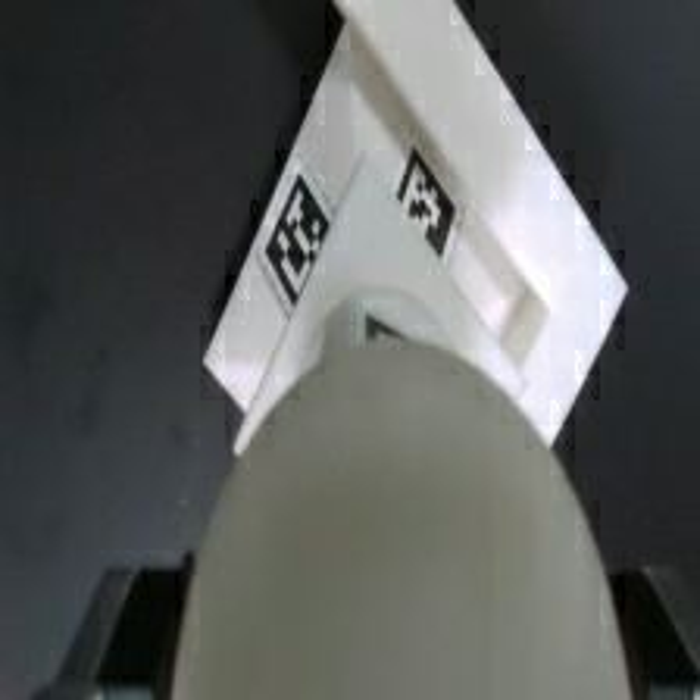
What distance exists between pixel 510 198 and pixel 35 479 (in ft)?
0.62

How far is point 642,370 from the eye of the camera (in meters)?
0.21

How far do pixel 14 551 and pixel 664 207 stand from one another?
273mm

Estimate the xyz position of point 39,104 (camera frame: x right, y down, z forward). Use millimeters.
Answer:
(-111, -47, 173)

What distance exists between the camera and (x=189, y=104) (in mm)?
177

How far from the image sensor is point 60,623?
20.7 cm

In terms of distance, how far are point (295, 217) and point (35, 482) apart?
0.12 m

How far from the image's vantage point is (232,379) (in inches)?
7.15

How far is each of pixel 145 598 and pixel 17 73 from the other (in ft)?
0.46

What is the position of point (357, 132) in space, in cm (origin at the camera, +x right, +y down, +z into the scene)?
(0.1, -4.0, 16.8)

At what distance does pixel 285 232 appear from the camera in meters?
0.17

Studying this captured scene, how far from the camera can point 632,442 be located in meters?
0.21

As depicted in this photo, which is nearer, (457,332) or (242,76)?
(457,332)

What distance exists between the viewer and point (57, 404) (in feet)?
0.63

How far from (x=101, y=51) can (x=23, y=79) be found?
0.03 meters

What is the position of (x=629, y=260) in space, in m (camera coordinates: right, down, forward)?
(0.111, -0.019, 0.200)

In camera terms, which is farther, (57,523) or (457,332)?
(57,523)

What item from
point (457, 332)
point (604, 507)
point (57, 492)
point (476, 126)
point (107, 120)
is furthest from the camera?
point (604, 507)

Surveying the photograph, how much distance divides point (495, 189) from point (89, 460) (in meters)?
0.16

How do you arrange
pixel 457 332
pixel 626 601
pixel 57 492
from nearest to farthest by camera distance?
pixel 626 601 < pixel 457 332 < pixel 57 492

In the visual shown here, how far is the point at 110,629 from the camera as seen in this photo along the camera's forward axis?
0.08m

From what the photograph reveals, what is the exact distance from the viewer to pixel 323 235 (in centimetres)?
16.6

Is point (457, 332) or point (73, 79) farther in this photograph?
point (73, 79)
